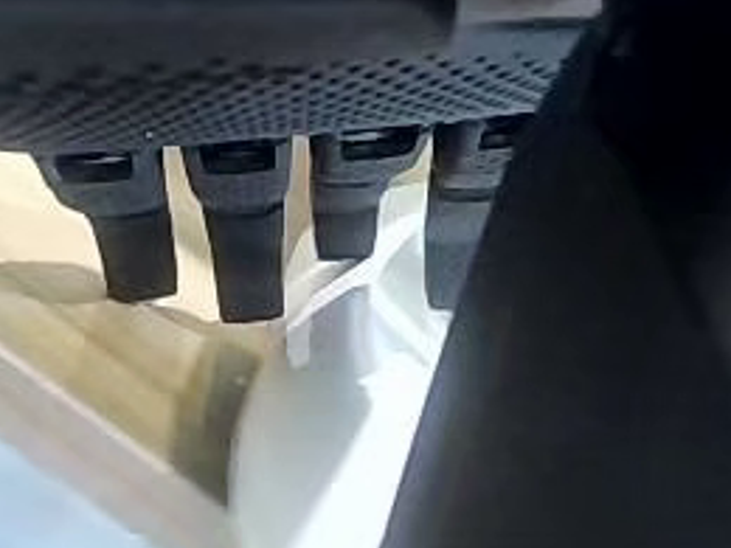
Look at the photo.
[request] Of point (484, 195) and point (591, 220), is the latter farther from the camera?
[reply] No.
[request] Say which is nearer to the lens: point (274, 223) or point (538, 80).
[reply] point (538, 80)
[request] Is point (569, 206) at less than 0.034 m from the camera?
[reply] No.
[request] So how far is point (274, 223) from point (499, 170) in m?
[reply] 0.036
[request] Please tell me the depth of point (167, 7) as seen from the camera. Measure in m.
[reply] 0.064
[request] Along the viewing direction, how far away is point (499, 170) in m?
[reply] 0.119
